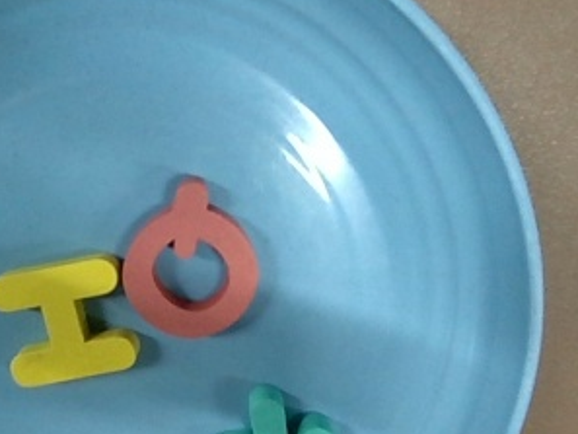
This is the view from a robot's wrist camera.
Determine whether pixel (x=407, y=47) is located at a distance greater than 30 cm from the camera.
no

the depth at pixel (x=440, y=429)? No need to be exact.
19 cm

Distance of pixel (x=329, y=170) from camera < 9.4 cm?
no

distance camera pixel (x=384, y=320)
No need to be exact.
19 cm

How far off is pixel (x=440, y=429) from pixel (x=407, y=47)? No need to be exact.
10 cm

